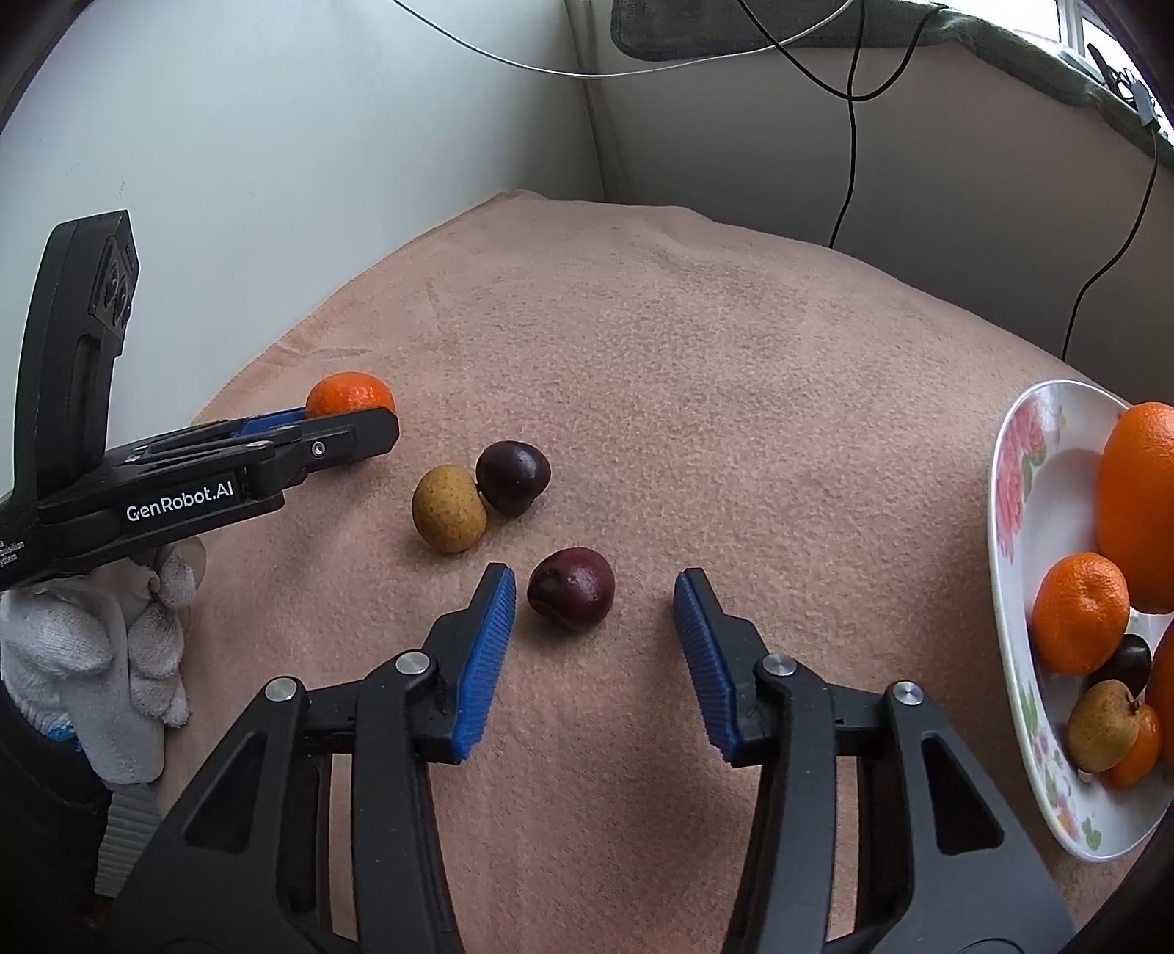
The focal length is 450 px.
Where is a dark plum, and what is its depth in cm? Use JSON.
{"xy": [512, 478], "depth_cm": 14.3}
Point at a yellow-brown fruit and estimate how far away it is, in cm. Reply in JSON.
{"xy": [450, 508], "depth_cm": 13.5}
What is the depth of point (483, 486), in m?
0.146
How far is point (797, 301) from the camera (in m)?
0.191
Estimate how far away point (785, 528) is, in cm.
13.0
